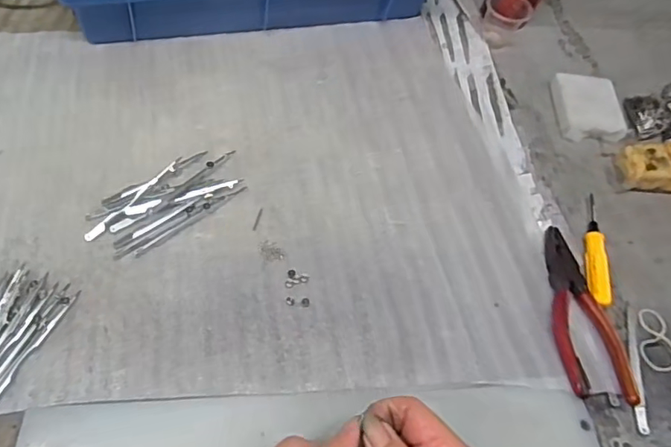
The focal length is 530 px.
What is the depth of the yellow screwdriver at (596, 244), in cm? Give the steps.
Opposite edges: (588, 195), (603, 307)
Physical span across the line of sight ~ 10.4 cm
Apparent span = sqrt((603 - 588)**2 + (307 - 195)**2) = 113 px
Depth = focal length * physical span / apparent span = 530 * 10.4 / 113 = 48.8 cm
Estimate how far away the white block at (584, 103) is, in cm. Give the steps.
Opposite edges: (554, 107), (621, 107)
Physical span across the line of sight ~ 7.5 cm
Apparent span = 621 - 554 = 67 px
Depth = focal length * physical span / apparent span = 530 * 7.5 / 67 = 59.3 cm
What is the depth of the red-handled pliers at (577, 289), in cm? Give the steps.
Opposite edges: (562, 234), (626, 403)
Physical span across the line of sight ~ 15.1 cm
Apparent span = sqrt((626 - 562)**2 + (403 - 234)**2) = 181 px
Depth = focal length * physical span / apparent span = 530 * 15.1 / 181 = 44.2 cm
